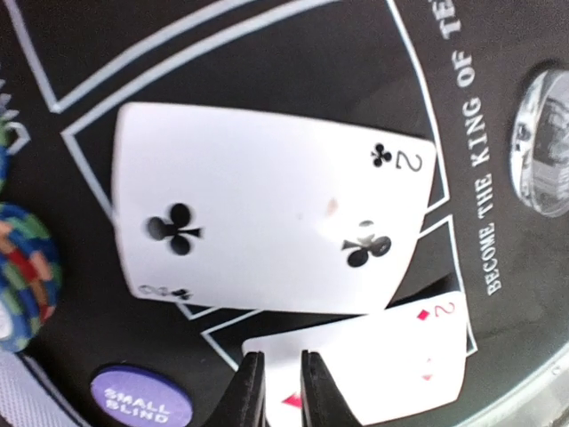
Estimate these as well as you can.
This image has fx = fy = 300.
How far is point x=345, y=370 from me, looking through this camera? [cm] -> 10.2 cm.
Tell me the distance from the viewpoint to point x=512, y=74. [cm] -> 7.5 cm.
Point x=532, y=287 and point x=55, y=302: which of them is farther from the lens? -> Point x=532, y=287.
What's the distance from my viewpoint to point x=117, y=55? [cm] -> 6.2 cm.
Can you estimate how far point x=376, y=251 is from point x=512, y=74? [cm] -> 7.8 cm.
